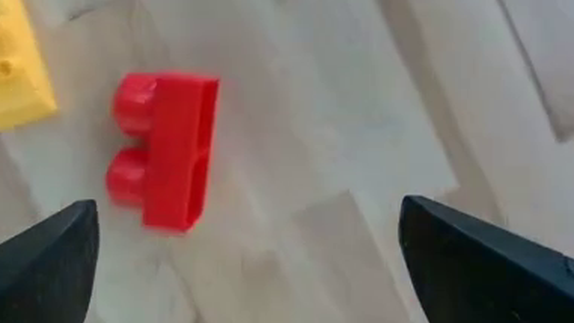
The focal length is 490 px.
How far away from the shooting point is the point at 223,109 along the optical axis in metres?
0.22

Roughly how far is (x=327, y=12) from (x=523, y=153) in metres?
0.10

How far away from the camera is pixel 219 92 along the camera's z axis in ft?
0.71

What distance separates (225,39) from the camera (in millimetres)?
211

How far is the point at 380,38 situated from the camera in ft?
0.70

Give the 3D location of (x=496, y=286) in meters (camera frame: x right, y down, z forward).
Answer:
(0.032, 0.019, 0.083)

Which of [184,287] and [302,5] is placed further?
[184,287]

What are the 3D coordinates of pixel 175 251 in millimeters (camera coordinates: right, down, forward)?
(-53, 42, 229)

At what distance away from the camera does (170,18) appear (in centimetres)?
20.8

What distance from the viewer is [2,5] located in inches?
7.32

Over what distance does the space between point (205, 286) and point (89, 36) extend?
12.6 cm

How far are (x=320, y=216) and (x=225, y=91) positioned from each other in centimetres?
7.1

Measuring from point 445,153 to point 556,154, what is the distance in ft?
0.15

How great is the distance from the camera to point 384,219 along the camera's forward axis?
23.0cm

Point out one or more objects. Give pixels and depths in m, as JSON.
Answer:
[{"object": "red brick", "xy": [164, 151], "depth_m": 0.188}]

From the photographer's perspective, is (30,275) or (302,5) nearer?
(30,275)

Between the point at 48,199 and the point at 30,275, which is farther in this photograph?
the point at 48,199

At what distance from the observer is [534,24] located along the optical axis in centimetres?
21.5
